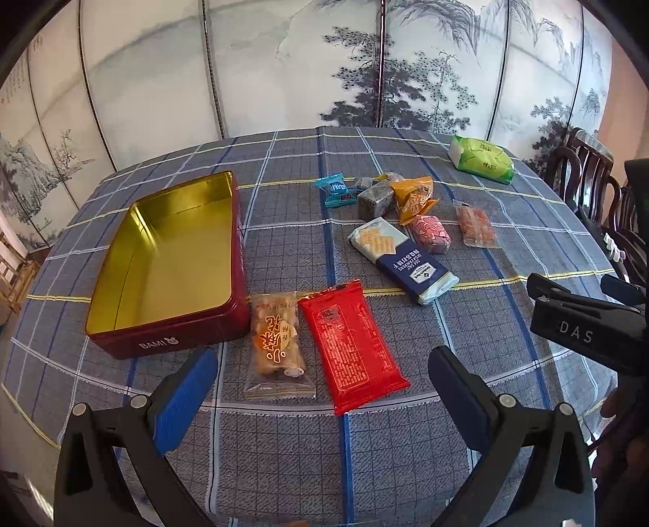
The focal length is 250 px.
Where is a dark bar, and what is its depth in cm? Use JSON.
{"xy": [375, 201], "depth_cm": 28.6}
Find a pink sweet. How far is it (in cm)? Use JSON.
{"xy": [430, 233], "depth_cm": 26.5}
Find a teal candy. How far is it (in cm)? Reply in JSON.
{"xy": [337, 191], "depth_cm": 32.4}
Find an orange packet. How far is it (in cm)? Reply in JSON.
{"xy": [414, 199], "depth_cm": 29.8}
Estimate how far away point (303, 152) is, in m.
0.460
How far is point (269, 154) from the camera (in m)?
0.464
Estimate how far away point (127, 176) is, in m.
0.494
